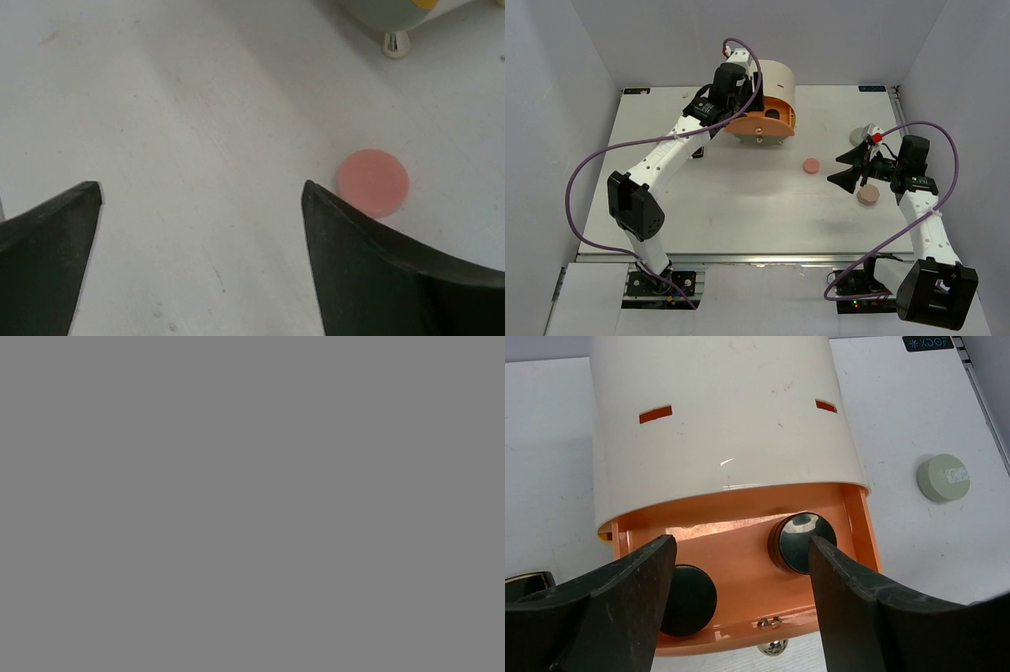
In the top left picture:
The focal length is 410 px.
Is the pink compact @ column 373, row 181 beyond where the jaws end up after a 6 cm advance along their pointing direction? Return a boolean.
True
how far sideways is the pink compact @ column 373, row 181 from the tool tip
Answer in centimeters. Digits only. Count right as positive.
13.0
